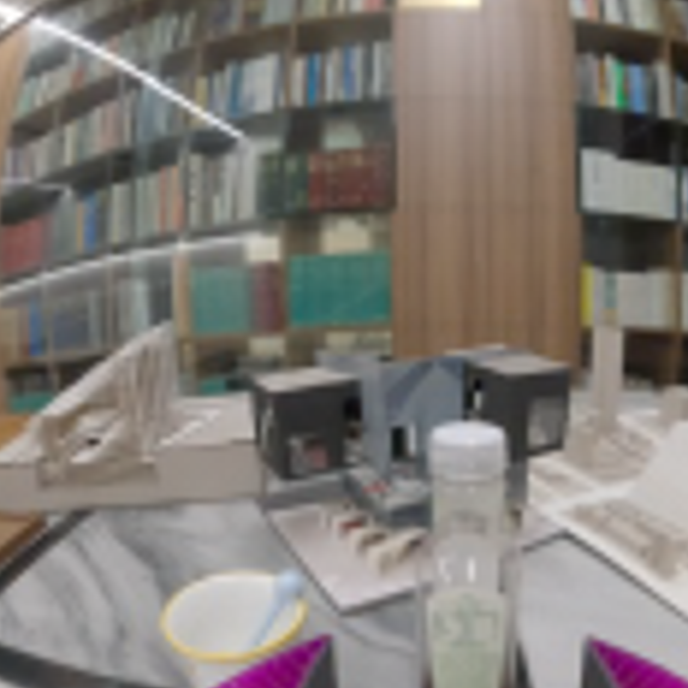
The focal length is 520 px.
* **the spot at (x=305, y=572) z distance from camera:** 0.51 m
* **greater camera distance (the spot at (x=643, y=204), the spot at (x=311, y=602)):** The spot at (x=643, y=204)
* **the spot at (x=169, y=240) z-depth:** 2.27 m
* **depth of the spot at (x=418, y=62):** 1.98 m
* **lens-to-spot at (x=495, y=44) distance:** 1.91 m
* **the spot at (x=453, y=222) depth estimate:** 2.04 m
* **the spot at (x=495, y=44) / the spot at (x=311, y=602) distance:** 2.23 m
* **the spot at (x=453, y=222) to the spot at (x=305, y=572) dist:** 1.76 m
